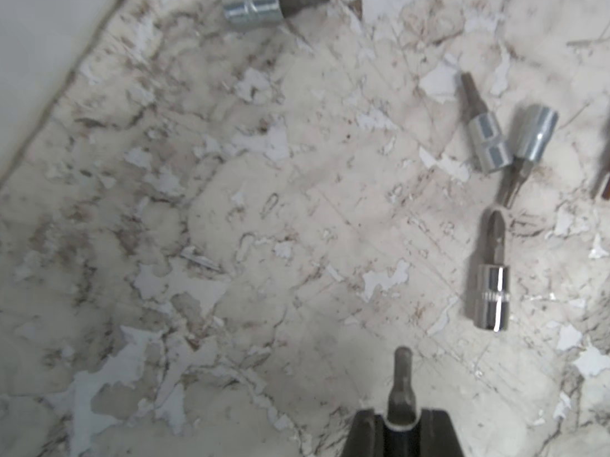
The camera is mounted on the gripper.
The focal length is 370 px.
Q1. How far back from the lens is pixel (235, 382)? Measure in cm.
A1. 14.0 cm.

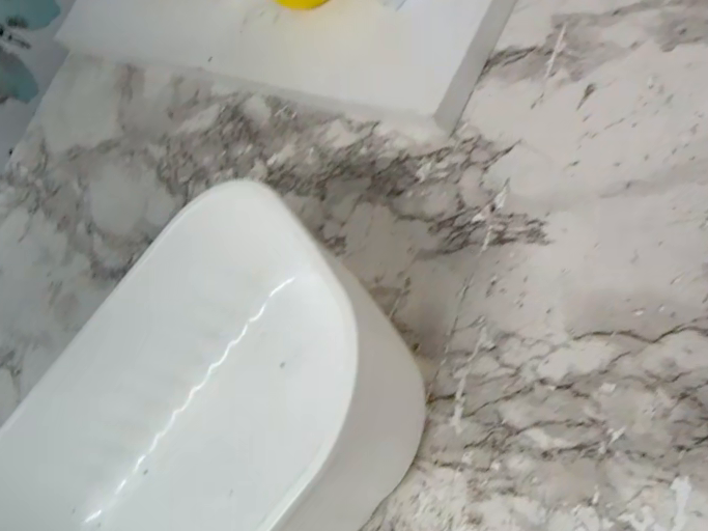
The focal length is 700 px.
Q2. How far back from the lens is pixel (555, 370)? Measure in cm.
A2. 27.3 cm.

